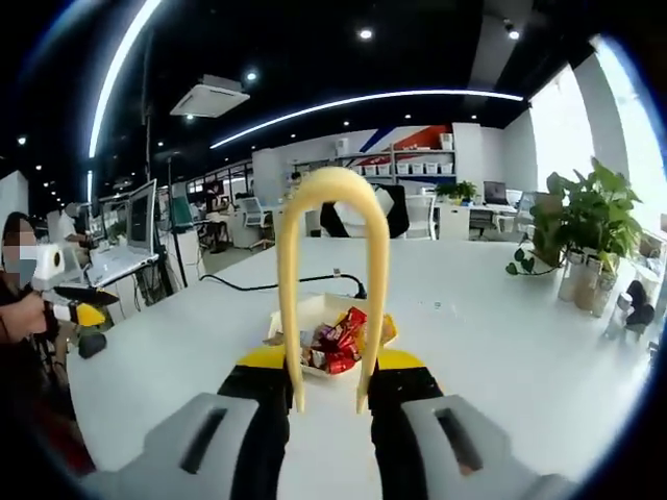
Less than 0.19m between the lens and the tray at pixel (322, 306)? No.
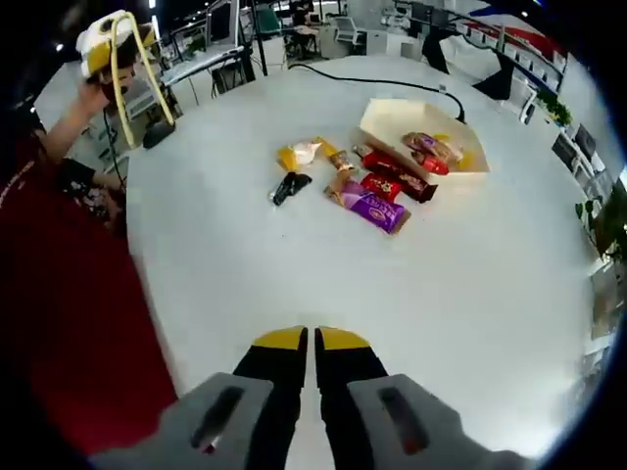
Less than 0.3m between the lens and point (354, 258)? Yes.
